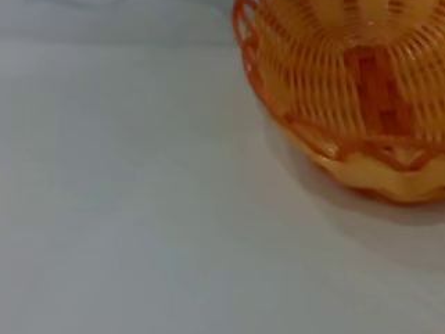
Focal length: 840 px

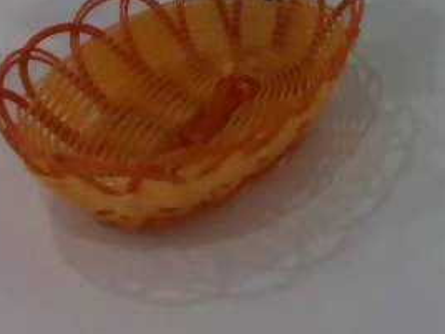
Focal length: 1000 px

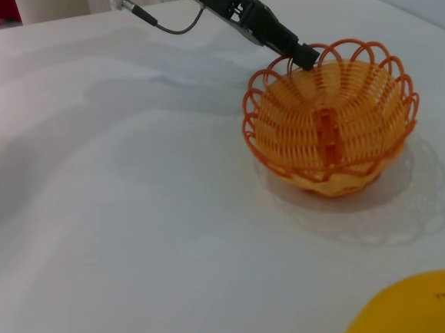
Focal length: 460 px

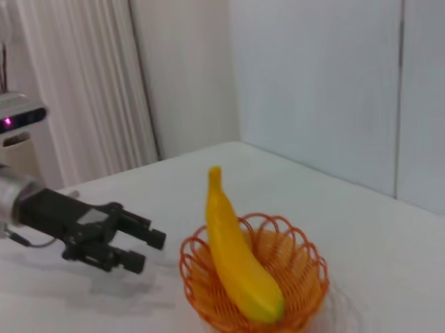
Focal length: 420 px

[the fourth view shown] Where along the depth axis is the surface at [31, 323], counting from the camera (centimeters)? 41
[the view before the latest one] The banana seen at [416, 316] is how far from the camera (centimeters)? 21
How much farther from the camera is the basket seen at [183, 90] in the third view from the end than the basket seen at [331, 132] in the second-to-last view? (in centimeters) 7
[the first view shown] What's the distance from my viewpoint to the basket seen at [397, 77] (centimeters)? 38
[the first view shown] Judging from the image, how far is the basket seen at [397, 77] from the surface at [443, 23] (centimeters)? 4
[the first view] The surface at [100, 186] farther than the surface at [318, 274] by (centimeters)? 5
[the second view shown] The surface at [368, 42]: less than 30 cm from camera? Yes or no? no
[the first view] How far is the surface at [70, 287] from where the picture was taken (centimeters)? 30
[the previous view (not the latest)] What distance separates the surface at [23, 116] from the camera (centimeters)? 46
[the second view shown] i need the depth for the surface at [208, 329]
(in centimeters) 33
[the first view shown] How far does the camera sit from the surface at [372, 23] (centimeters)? 40
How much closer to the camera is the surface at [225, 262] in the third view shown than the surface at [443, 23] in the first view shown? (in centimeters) 10
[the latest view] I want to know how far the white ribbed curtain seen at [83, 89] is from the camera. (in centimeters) 152
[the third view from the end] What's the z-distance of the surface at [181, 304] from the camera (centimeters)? 35
